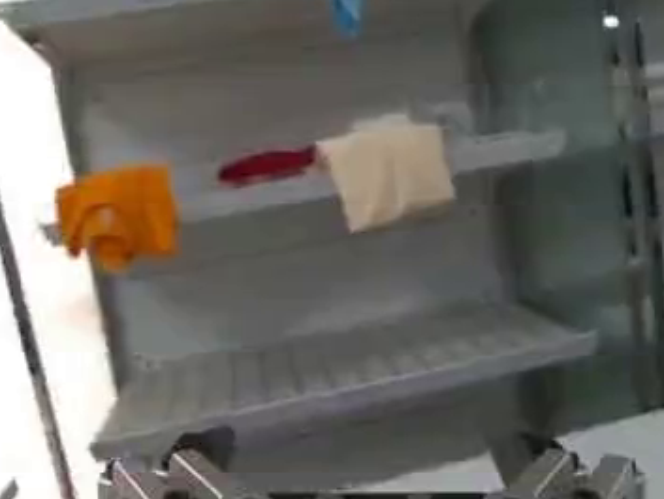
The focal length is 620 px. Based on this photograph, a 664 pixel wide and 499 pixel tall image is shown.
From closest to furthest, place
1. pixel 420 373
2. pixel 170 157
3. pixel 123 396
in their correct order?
pixel 420 373 → pixel 123 396 → pixel 170 157

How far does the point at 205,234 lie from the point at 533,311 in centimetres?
73.2

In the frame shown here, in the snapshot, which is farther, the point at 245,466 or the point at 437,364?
the point at 245,466

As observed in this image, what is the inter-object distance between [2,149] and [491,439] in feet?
4.446

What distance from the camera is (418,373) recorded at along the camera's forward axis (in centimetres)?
108.0

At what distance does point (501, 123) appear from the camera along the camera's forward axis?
138.8cm

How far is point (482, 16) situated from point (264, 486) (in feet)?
3.788

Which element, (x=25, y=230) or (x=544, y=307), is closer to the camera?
(x=544, y=307)

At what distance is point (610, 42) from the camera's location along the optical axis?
3.187ft

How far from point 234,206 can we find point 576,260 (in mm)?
640

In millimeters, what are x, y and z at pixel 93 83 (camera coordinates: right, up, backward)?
(-511, 352, -1337)

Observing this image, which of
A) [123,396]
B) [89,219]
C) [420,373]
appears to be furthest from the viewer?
[123,396]

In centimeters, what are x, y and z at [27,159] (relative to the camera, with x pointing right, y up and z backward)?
(-71.3, 21.0, -145.0)

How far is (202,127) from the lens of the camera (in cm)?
137.8

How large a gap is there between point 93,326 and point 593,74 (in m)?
1.164

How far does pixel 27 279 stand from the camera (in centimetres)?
149.3

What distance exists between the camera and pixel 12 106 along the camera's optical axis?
1.447 m

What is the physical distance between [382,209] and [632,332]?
0.463 meters

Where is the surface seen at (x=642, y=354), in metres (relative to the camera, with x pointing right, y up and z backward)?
(0.506, -0.172, -1.007)

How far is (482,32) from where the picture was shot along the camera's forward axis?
4.582 ft

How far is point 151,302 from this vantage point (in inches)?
53.35

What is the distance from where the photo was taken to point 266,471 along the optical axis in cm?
139.4

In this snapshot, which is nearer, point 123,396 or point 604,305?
point 604,305
